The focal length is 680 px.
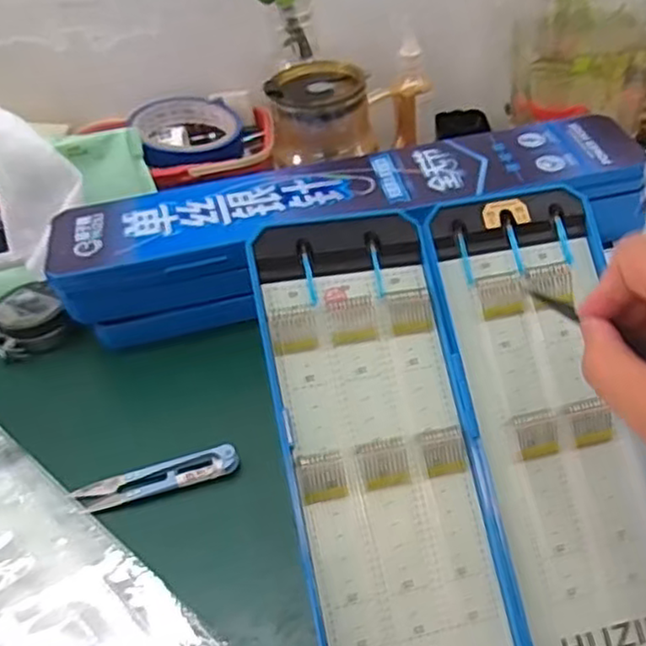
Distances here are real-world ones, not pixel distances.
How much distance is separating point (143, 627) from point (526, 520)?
0.208 m

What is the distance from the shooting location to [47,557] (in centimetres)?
39.8

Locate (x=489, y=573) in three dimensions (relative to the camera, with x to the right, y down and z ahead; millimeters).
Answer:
(76, 115, 289)

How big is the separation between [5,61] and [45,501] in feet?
1.340

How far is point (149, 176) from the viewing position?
60.4 centimetres

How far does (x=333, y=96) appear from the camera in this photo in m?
0.573

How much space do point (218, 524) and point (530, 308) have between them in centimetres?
22.1

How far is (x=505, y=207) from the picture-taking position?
35.1 centimetres

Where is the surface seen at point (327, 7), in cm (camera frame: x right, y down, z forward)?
(1.0, -26.0, 61.9)

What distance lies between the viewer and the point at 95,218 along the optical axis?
1.766 feet

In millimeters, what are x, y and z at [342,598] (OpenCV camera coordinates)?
(9, 121, 284)

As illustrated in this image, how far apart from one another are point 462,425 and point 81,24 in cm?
51.4

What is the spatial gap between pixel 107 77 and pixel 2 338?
0.267m

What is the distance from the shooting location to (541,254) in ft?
1.145

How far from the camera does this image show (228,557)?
385mm

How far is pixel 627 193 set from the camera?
0.520 meters

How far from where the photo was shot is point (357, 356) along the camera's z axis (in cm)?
32.7

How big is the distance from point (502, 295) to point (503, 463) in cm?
8.6

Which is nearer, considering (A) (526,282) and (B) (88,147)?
(A) (526,282)

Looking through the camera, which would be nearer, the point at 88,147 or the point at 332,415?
the point at 332,415
